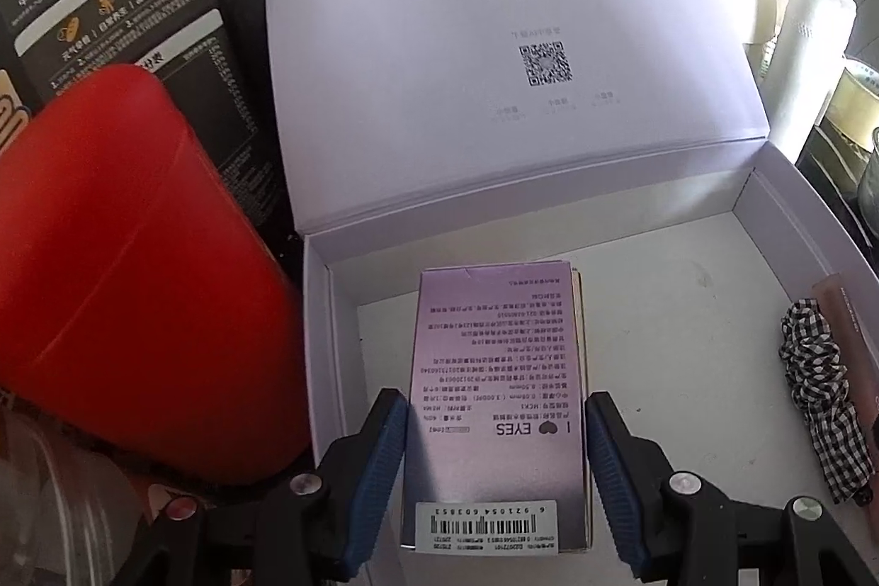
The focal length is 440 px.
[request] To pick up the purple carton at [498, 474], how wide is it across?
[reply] 4.7 cm
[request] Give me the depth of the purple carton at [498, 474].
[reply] 10.7 cm
